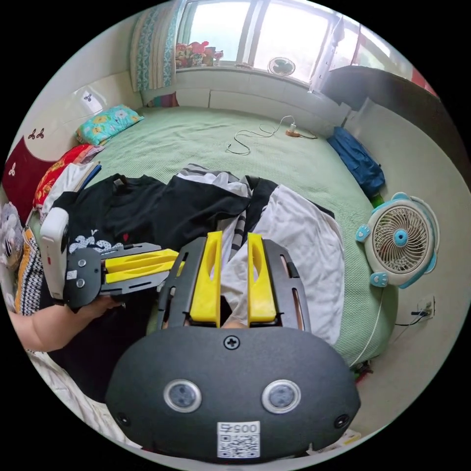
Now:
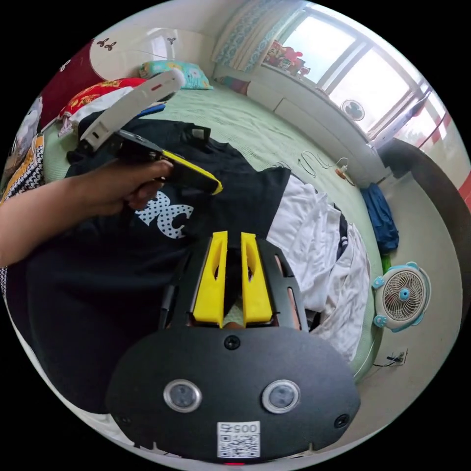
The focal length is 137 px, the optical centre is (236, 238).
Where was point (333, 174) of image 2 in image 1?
[281, 138]
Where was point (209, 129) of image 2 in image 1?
[122, 176]
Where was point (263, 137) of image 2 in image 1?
[185, 144]
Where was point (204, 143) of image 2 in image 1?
[125, 186]
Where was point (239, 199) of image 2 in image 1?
[138, 226]
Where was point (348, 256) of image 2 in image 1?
[262, 228]
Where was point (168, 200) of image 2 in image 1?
[109, 245]
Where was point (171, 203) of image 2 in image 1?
[111, 246]
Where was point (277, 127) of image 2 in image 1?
[209, 122]
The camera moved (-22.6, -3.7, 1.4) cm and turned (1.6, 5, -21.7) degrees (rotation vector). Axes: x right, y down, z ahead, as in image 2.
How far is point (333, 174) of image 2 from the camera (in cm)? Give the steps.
Same point in image 1: (281, 138)
Lens distortion: too large to triangulate
Depth by eye ≈ 72.6 cm
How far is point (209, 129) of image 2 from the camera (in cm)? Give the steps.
Same point in image 1: (122, 176)
Lens distortion: too large to triangulate
Depth by eye ≈ 28.9 cm
